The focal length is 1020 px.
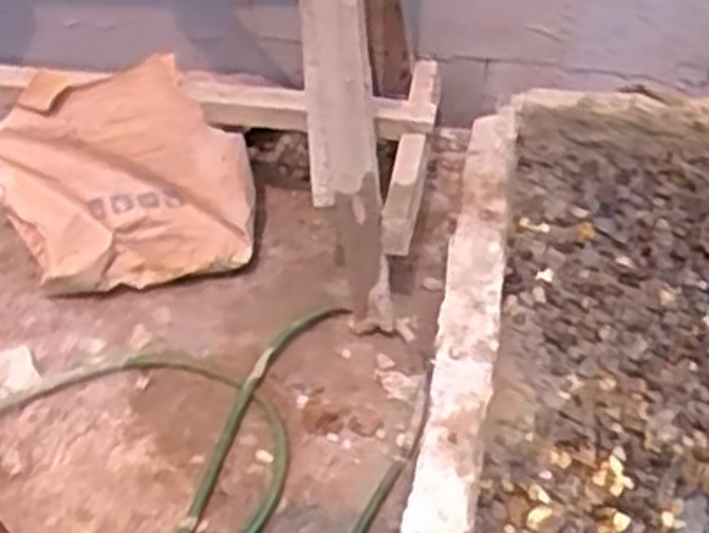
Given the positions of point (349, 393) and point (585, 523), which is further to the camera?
point (349, 393)

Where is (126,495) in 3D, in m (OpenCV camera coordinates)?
(-0.330, 0.331, 1.478)

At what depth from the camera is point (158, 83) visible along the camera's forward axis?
1663mm

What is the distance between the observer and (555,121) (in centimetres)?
170.0

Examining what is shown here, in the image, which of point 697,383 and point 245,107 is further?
point 245,107

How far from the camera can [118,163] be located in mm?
1681

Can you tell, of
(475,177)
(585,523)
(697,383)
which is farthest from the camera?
(475,177)

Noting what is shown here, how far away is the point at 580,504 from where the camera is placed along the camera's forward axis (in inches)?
48.90

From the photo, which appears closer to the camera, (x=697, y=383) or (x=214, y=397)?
(x=697, y=383)

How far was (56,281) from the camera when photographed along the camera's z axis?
1694mm

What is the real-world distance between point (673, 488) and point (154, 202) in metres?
0.92

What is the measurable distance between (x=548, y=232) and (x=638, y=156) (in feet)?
0.70

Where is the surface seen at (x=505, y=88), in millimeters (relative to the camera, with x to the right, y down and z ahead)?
(268, -316, 1815)

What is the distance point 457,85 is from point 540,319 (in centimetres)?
55.3

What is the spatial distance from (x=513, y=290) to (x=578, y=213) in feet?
0.61

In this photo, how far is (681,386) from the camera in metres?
1.37

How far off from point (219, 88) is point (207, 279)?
1.048 ft

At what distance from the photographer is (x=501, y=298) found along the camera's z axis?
1493 millimetres

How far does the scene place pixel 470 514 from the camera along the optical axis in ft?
4.02

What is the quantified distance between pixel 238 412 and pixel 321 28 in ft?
1.94

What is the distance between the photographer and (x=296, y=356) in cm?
162.3

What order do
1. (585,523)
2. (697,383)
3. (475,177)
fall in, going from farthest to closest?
(475,177) → (697,383) → (585,523)

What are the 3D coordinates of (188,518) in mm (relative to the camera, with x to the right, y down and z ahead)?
(-238, 359, 1457)
